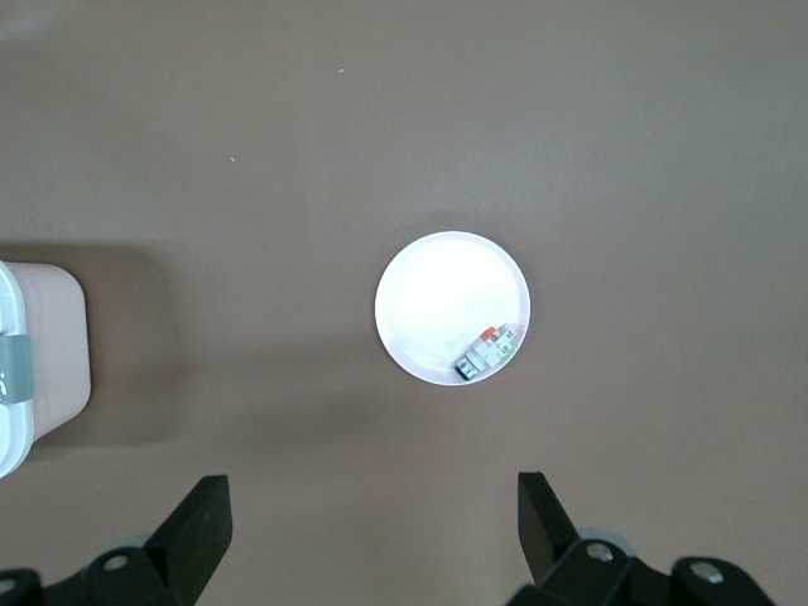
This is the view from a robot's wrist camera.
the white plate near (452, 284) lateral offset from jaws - 0.07m right
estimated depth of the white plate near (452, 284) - 0.59m
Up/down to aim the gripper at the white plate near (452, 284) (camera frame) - up
